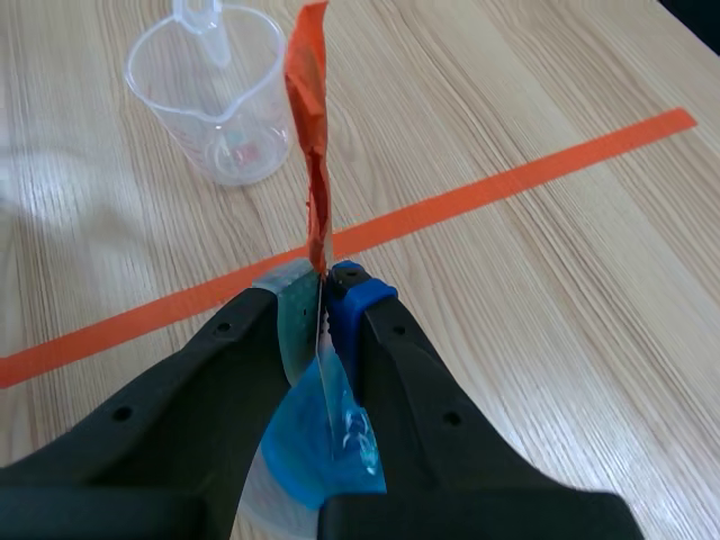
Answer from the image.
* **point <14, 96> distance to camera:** 37 cm
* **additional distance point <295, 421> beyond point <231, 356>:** 15 cm
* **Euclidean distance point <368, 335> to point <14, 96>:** 44 cm
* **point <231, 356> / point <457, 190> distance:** 26 cm
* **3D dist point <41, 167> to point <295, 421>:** 28 cm
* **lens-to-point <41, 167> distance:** 34 cm
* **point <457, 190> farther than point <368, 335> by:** 22 cm
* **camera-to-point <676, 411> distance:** 25 cm
